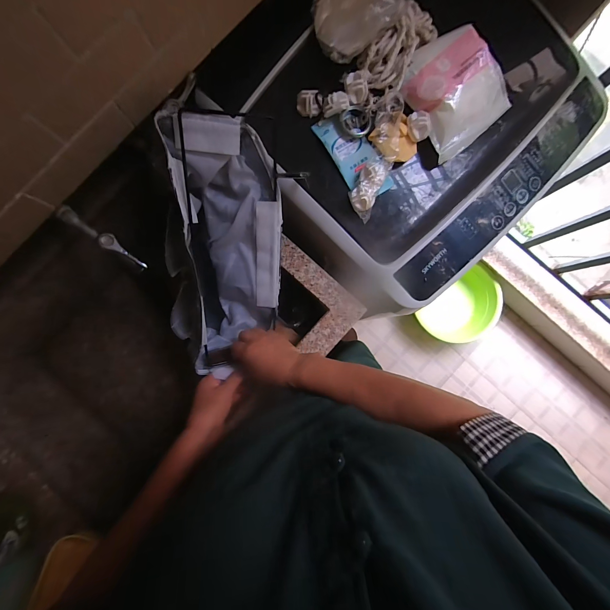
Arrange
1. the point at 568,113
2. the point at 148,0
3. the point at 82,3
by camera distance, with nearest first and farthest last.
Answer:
the point at 82,3
the point at 148,0
the point at 568,113

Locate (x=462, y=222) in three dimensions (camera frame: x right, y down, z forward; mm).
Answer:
(245, -128, 448)

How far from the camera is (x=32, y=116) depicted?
11.88 inches

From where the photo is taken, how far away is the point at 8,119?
29.0 cm

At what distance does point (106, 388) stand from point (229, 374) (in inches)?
17.79

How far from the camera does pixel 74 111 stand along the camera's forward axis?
32.5 cm

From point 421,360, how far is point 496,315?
351 millimetres

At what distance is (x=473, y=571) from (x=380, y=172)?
41.2cm

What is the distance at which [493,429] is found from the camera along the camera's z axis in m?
0.246

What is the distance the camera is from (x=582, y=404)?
124.9cm

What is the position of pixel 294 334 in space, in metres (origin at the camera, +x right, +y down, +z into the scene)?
(-0.021, 0.059, 0.588)

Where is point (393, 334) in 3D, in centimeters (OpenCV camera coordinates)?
(38.5, 12.6, 125.2)

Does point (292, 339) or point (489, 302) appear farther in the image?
point (489, 302)

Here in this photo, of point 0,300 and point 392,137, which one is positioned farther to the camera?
point 0,300

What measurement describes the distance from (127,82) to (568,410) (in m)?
1.785

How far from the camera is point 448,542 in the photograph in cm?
16.3

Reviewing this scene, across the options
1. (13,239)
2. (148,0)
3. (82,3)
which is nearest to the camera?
(82,3)

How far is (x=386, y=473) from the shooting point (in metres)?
0.198

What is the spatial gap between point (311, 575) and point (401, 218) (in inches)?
16.56

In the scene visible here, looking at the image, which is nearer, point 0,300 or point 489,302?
point 0,300

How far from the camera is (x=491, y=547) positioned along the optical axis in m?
0.160

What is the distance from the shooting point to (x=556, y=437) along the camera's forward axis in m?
1.214

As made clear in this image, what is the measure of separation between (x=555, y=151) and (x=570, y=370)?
1.183m
